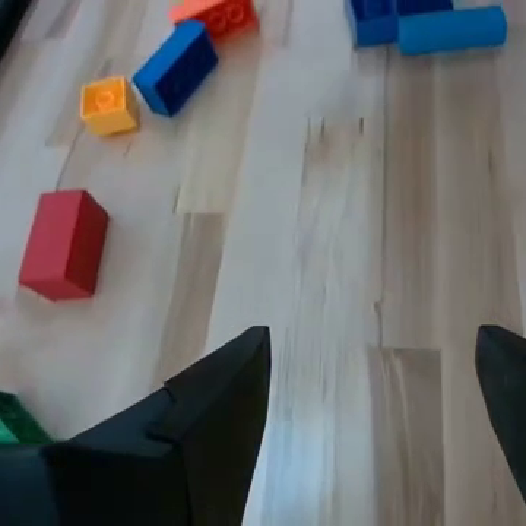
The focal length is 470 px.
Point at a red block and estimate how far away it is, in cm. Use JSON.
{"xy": [59, 269], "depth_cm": 26.6}
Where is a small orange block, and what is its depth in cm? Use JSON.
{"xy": [108, 97], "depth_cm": 33.6}
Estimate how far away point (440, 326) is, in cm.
25.9
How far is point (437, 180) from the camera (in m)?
0.299
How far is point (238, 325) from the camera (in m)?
0.272
